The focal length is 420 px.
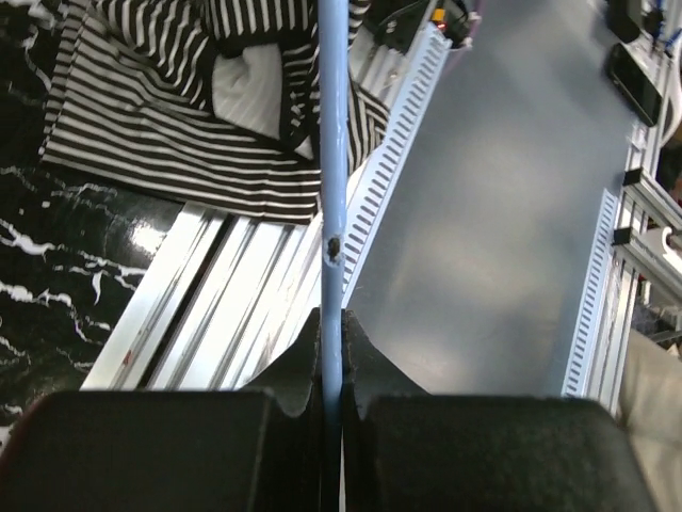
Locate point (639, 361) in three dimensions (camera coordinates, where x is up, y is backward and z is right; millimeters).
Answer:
(-207, -842, 610)

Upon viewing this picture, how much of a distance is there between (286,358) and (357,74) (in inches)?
16.07

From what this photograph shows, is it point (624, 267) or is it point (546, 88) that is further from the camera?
point (624, 267)

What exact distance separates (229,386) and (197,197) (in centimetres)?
15.7

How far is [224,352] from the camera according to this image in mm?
343

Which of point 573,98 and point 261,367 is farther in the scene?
point 573,98

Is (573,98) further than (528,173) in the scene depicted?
Yes

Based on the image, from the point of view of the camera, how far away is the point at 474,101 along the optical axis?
1.690ft

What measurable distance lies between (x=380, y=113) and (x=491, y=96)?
20.7cm

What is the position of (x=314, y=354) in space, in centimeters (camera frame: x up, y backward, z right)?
(-2.2, -9.8, -0.7)

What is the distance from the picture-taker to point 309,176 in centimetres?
36.9

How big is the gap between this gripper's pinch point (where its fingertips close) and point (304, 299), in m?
0.23

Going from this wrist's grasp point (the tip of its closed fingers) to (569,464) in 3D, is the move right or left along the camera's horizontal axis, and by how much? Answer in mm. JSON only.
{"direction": "right", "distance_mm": 19}

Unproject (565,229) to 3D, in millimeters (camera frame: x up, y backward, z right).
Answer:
(42, -574, 310)

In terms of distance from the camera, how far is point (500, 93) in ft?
1.77

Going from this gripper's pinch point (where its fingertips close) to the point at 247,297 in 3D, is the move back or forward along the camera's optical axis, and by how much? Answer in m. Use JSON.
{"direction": "forward", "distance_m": 0.208}

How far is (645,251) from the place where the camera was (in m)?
0.63

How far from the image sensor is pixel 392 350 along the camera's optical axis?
419 millimetres

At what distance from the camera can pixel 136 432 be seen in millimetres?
31

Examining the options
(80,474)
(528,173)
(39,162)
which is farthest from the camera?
(528,173)

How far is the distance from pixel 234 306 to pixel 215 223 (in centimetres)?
7.2

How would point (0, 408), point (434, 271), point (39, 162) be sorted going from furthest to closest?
1. point (434, 271)
2. point (39, 162)
3. point (0, 408)

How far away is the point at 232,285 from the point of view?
352 millimetres

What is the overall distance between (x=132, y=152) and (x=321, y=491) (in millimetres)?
319

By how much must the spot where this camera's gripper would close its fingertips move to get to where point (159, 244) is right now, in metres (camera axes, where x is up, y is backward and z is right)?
(0.031, -0.179, -0.144)

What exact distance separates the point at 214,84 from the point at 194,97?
0.02 meters

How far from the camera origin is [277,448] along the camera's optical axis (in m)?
0.04
